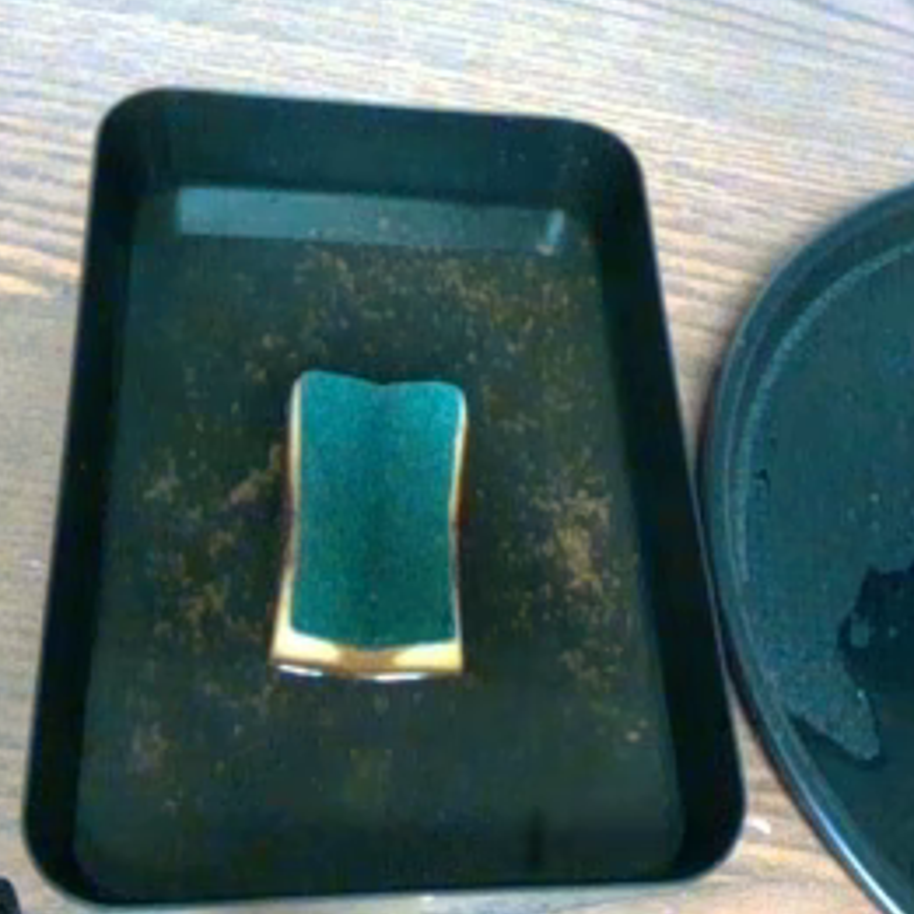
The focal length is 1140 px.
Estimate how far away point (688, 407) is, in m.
0.408
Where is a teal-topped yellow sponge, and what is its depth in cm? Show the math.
Pixel: (376, 435)
Edges: (287, 520), (452, 532)
Apparent size = sqrt((452 - 287)**2 + (532 - 520)**2) = 165 px
Actual size ~ 4.8 cm
Depth = focal length * actual size / apparent size = 1140 * 4.8 / 165 = 33.2 cm
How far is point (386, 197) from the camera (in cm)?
41.6
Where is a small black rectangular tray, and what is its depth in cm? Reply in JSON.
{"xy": [355, 239], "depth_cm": 41.3}
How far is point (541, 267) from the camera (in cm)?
42.2
